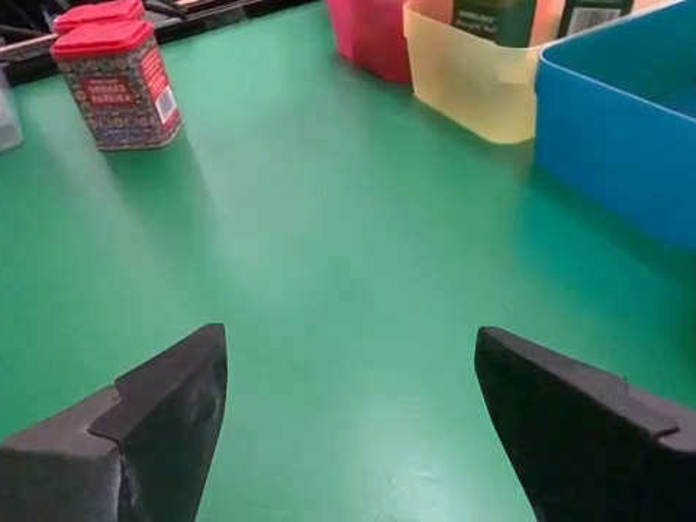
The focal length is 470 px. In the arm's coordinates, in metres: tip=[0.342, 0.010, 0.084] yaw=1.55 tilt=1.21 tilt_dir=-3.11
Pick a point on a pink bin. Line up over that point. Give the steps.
Pink bin: at (367, 21)
Spot straight below the gripper: (378, 495)
Gap right in the picture ≈ 0.032 m, after correcting for the viewing angle (in raw pixels, the point is left of the landing spot)
Gap up in the picture ≈ 0.352 m
Picture right, in the arm's axes = (cos(yaw), sin(yaw)) = (cos(1.55), sin(1.55)) = (0.021, 1.000)
Picture up, in the arm's axes = (-sin(yaw), cos(yaw)) = (-1.000, 0.021)
Move = gap right × picture right + gap up × picture up = 0.032 × (0.021, 1.000) + 0.352 × (-1.000, 0.021) = (-0.351, 0.039) m
New position = tip + move = (0.342, 0.010) + (-0.351, 0.039) = (-0.009, 0.049) m
Length of the move = √((-0.351)² + 0.039²) = 0.353 m
Lined up before moving (within 0.02 m)? 0.353 ≥ 0.02, so no
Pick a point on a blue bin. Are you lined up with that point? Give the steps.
Blue bin: at (650, 157)
Spot straight below the gripper: (378, 495)
Gap right in the picture ≈ 0.142 m
Gap up in the picture ≈ 0.126 m
Picture right, in the arm's axes = (cos(yaw), sin(yaw)) = (cos(1.55), sin(1.55)) = (0.021, 1.000)
Picture up, in the arm's axes = (-sin(yaw), cos(yaw)) = (-1.000, 0.021)
Move = gap right × picture right + gap up × picture up = 0.142 × (0.021, 1.000) + 0.126 × (-1.000, 0.021) = (-0.123, 0.145) m
New position = tip + move = (0.342, 0.010) + (-0.123, 0.145) = (0.219, 0.155) m
Length of the move = √((-0.123)² + 0.145²) = 0.190 m
Lined up (within 0.02 m)? 0.190 ≥ 0.02, so no
